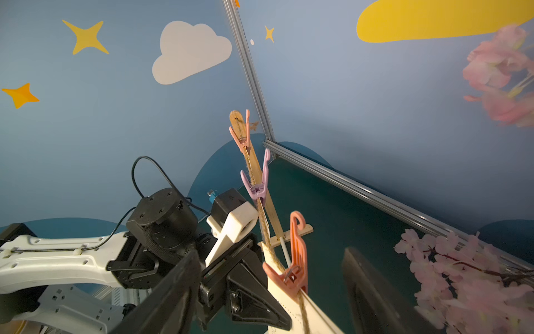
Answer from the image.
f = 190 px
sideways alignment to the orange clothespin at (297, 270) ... Right: 1 inch.
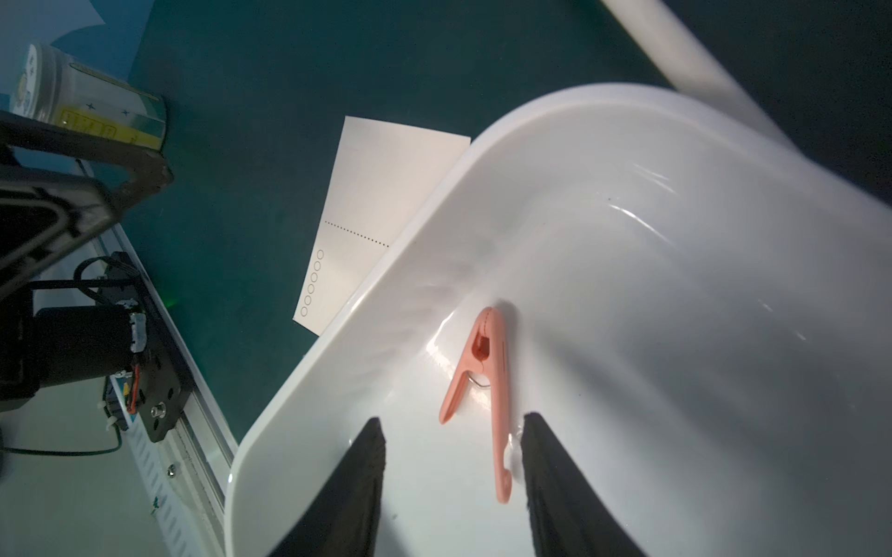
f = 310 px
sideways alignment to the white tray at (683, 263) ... Right: 4 inches.
